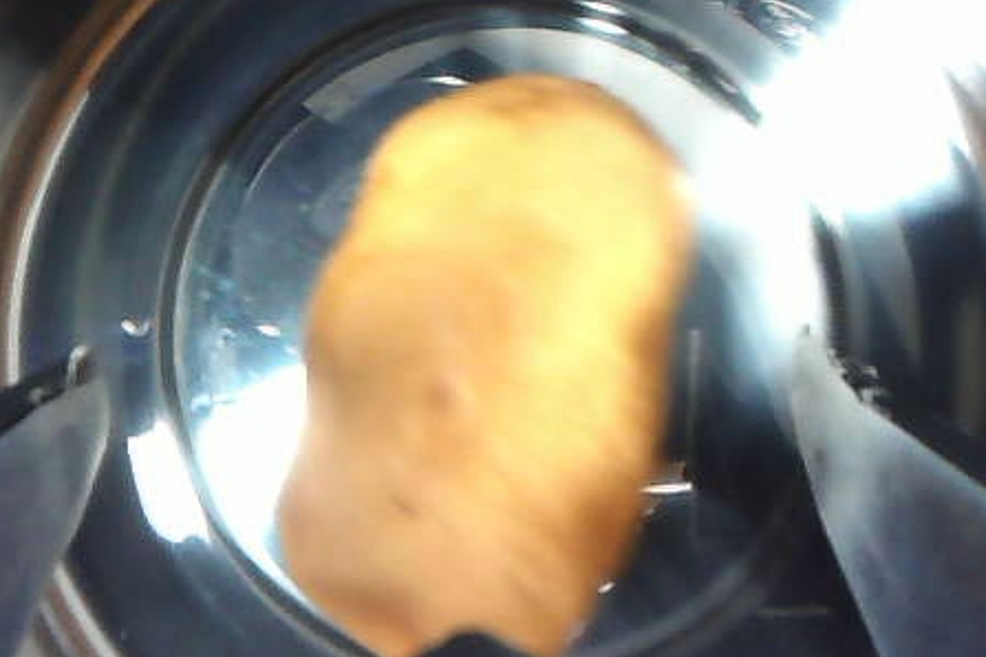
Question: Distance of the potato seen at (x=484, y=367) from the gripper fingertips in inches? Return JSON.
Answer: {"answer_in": 0.2}

